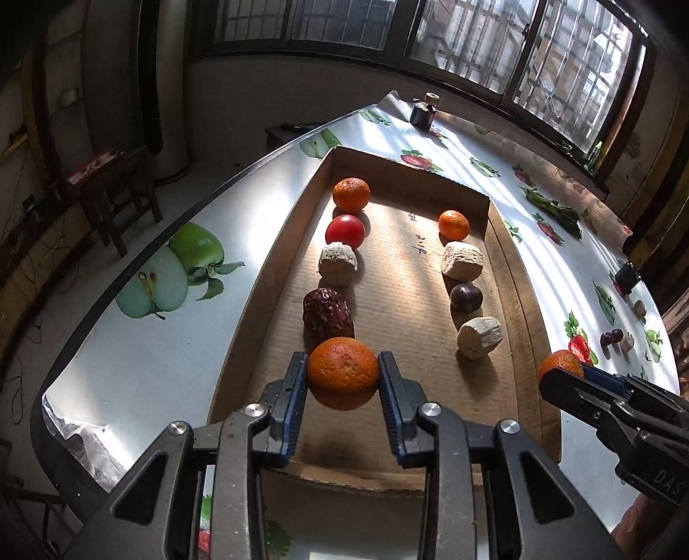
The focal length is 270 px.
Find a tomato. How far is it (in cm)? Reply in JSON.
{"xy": [345, 228], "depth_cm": 19.6}
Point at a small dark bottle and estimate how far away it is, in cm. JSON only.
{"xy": [424, 110], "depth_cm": 49.8}
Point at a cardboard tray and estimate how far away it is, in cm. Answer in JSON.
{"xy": [398, 300], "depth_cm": 19.5}
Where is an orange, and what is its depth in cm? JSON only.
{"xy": [343, 374], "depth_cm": 10.0}
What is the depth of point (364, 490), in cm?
8.4
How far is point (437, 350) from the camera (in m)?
0.175
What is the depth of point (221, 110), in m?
1.286
